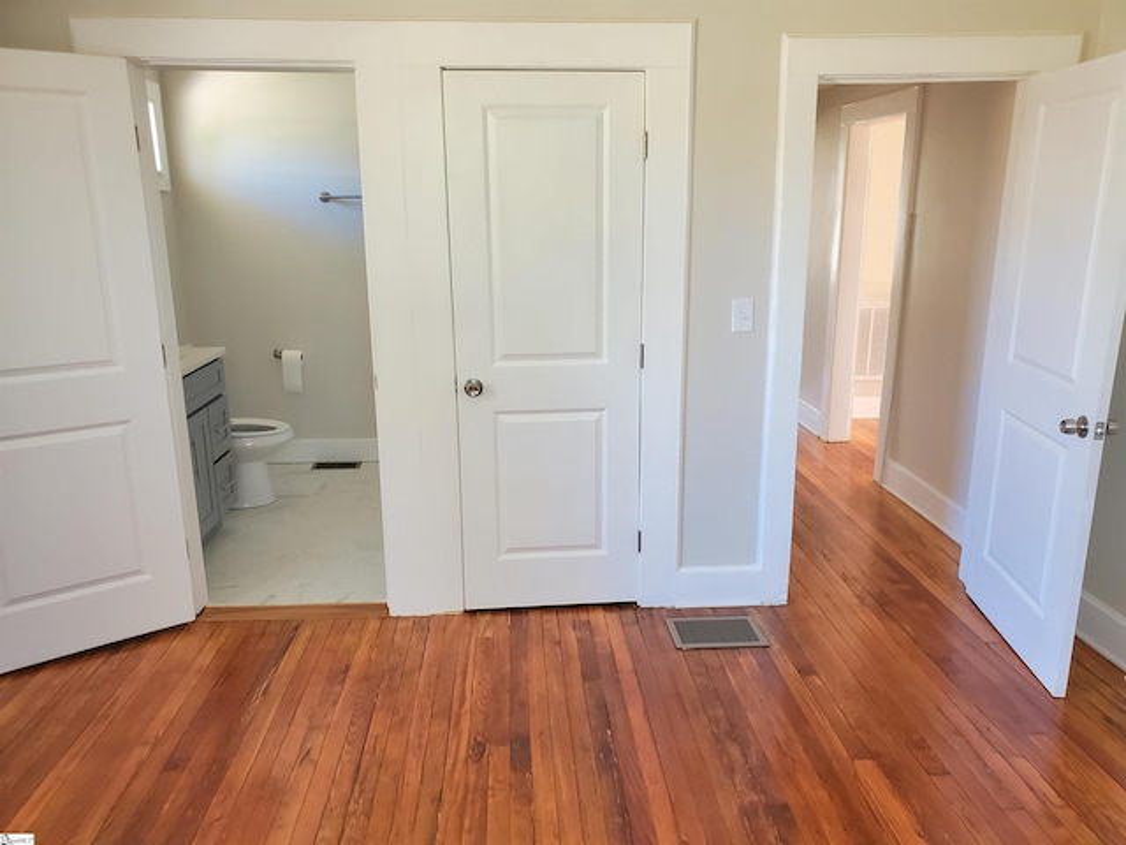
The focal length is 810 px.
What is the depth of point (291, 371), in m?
4.94
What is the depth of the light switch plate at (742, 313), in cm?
294.3
